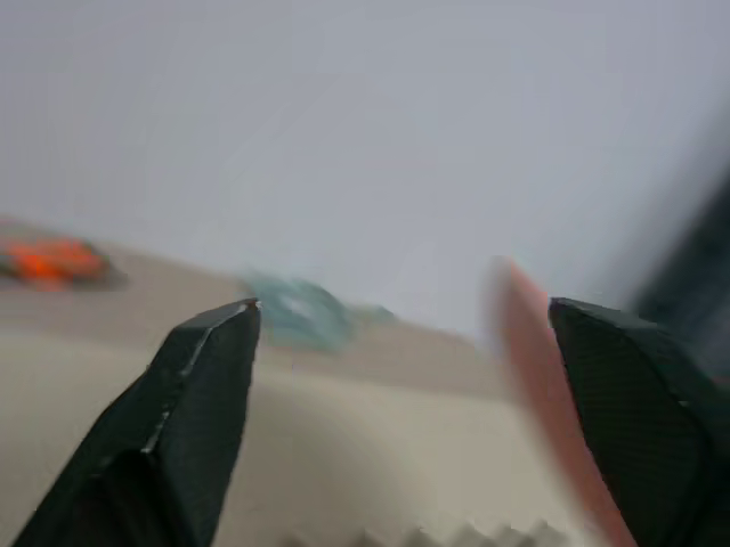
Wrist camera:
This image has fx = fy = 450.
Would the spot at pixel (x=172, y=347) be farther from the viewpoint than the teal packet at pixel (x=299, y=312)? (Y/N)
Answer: N
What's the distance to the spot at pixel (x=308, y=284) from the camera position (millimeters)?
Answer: roughly 663 millimeters
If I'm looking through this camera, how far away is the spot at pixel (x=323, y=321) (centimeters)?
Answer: roughly 61.3 centimeters
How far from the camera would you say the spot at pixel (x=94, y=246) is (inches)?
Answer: roughly 19.7 inches
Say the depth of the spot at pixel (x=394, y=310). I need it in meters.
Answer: roughly 0.765 meters
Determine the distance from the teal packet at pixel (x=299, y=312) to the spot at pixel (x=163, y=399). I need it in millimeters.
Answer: roughly 531 millimeters
